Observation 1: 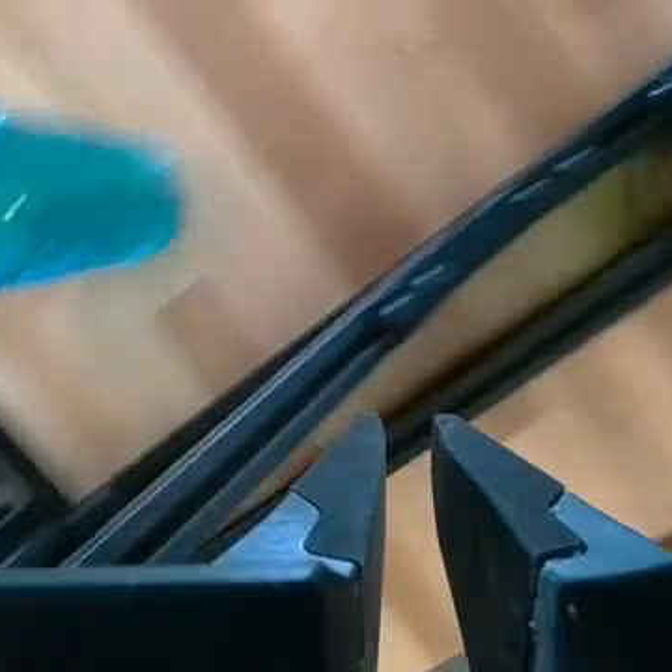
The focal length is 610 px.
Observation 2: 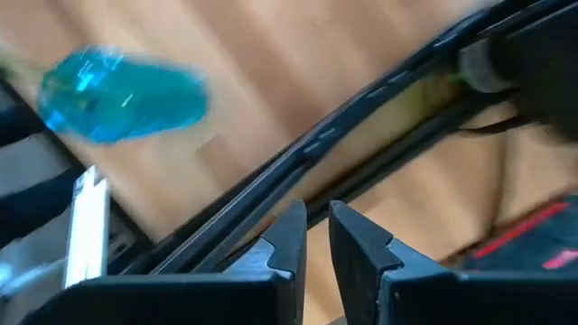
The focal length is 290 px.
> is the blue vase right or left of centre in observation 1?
left
